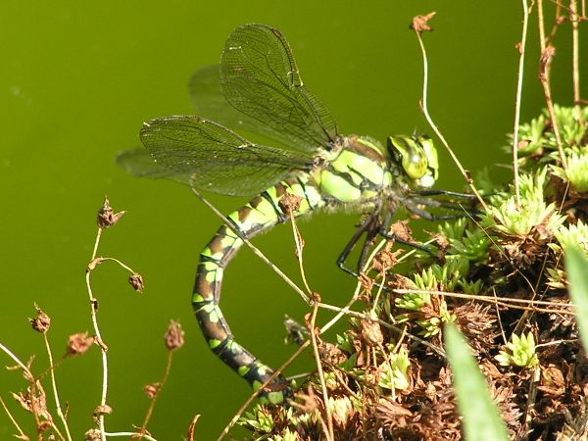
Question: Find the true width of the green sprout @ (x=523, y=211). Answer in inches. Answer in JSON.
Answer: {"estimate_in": 0.4}

